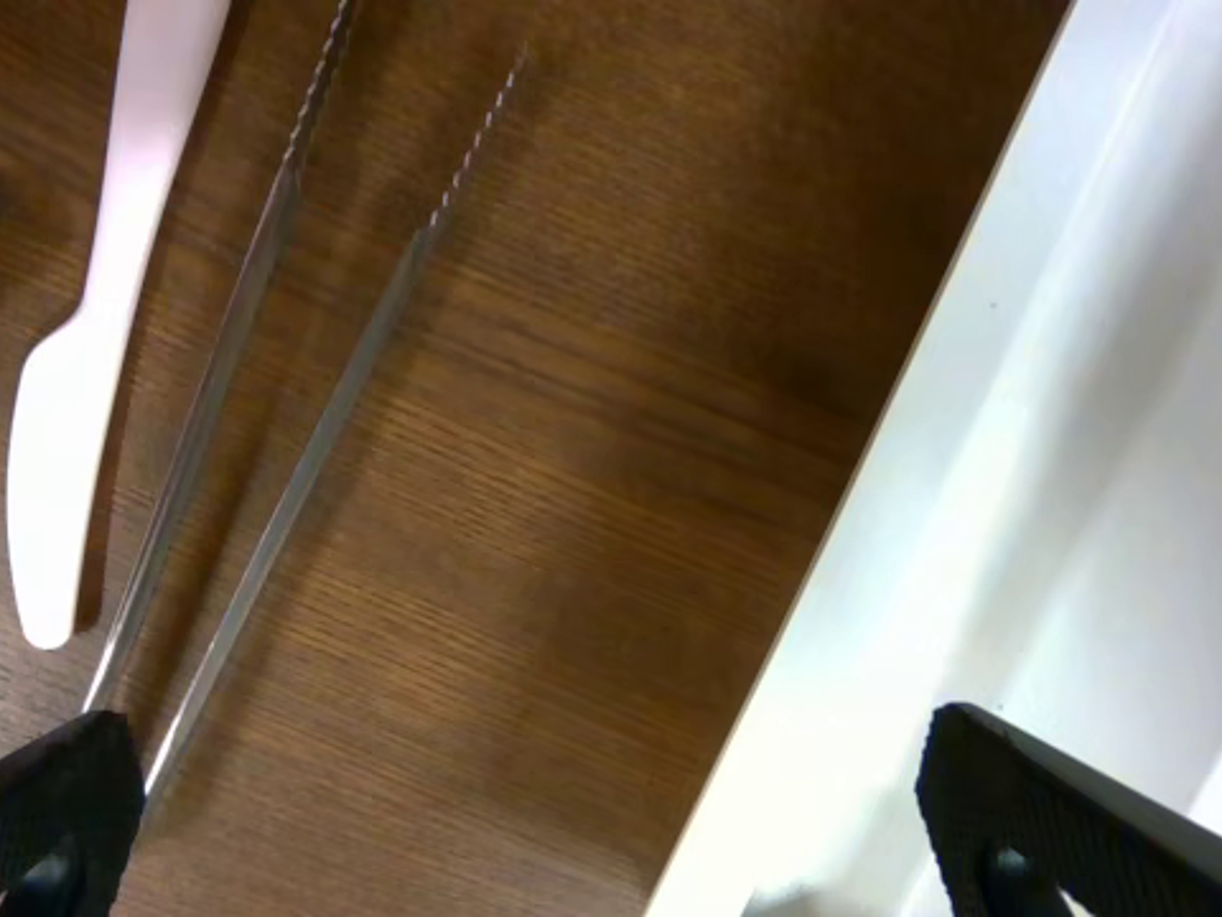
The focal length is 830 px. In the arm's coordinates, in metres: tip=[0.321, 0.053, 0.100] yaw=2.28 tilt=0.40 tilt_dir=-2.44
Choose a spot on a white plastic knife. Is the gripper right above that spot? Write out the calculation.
White plastic knife: pixel (52, 441)
Where the gripper would land: (531, 573)
Gap right in the picture ≈ -0.115 m
Gap up in the picture ≈ 0.032 m
Picture right, in the arm's axes = (cos(yaw), sin(yaw)) = (cos(2.28), sin(2.28)) = (-0.651, 0.759)
Picture up, in the arm's axes = (-sin(yaw), cos(yaw)) = (-0.759, -0.651)
Move = gap right × picture right + gap up × picture up = -0.115 × (-0.651, 0.759) + 0.032 × (-0.759, -0.651) = (0.051, -0.108) m
Target = tip + move = (0.321, 0.053) + (0.051, -0.108) = (0.372, -0.055) m
Length of the move = √(0.051² + (-0.108)²) = 0.119 m
Lined up (within 0.02 m)? 0.119 ≥ 0.02, so no
